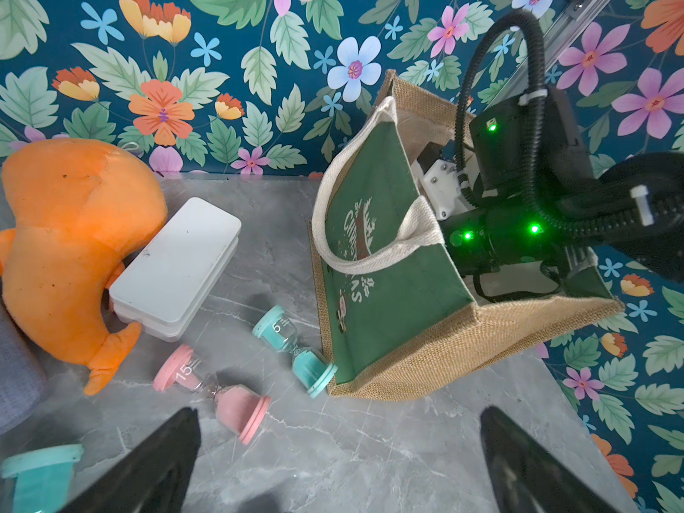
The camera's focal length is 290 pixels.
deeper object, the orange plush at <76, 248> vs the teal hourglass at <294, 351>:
the teal hourglass
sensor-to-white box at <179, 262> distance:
30 cm
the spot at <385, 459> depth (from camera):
33 cm
